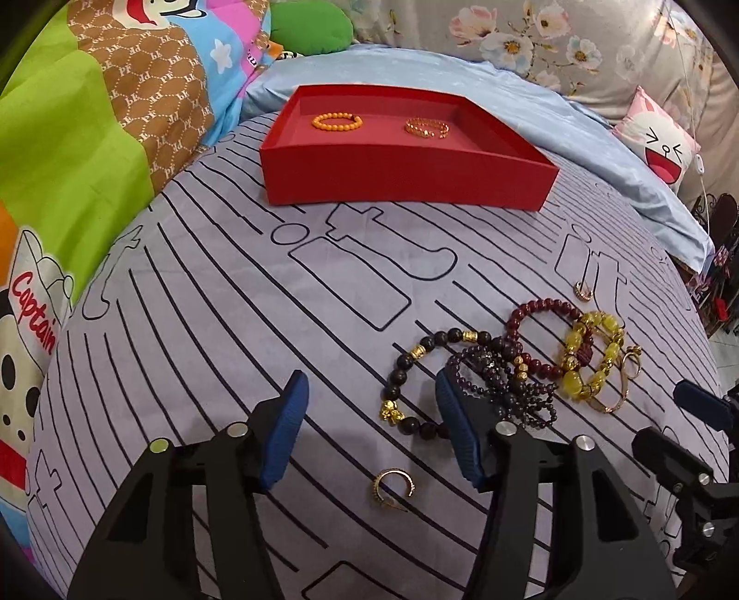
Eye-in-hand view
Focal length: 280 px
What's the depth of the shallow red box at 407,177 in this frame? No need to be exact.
192 millimetres
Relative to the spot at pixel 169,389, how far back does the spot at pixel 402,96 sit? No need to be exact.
213 millimetres
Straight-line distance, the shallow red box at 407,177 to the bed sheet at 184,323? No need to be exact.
176 millimetres
